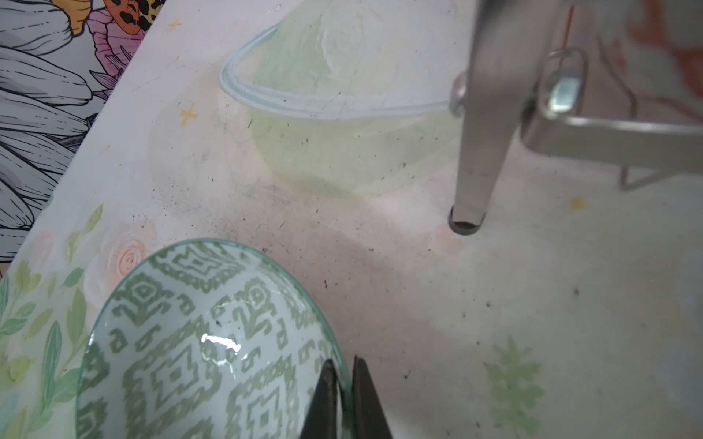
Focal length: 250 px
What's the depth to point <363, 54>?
roughly 0.179m
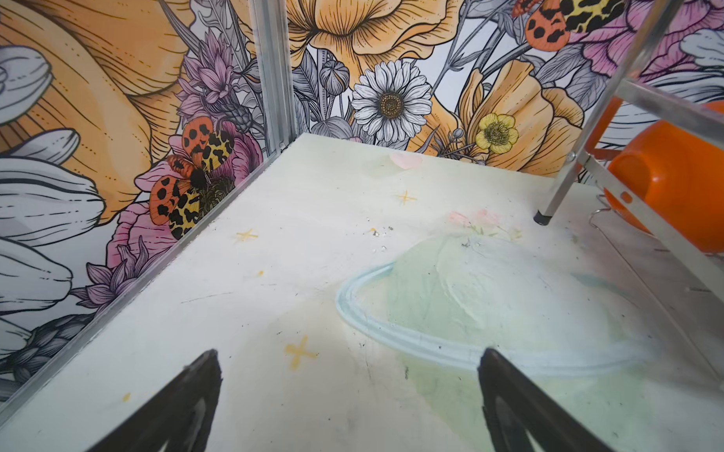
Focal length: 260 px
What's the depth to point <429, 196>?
roughly 0.351m
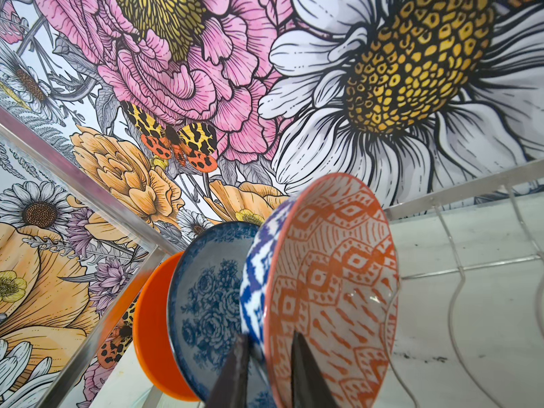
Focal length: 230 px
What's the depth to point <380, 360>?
roughly 0.127m
